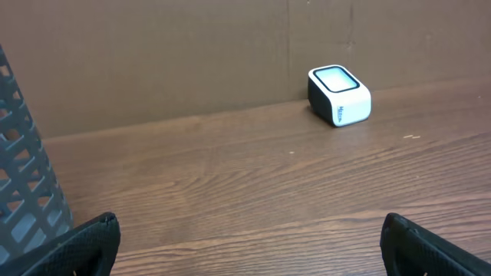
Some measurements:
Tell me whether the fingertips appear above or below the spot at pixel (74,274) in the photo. In the photo, the fingertips are above the spot at pixel (74,274).
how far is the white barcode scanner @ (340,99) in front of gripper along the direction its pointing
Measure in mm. 379mm forward.
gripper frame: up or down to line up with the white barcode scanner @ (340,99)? In the gripper frame, pointing straight at the white barcode scanner @ (340,99) requires the gripper to move down.
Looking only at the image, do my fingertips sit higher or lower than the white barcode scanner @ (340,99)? The fingertips are lower in the image.
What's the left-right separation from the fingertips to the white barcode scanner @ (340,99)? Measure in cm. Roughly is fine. 17cm to the right to line up with the white barcode scanner @ (340,99).
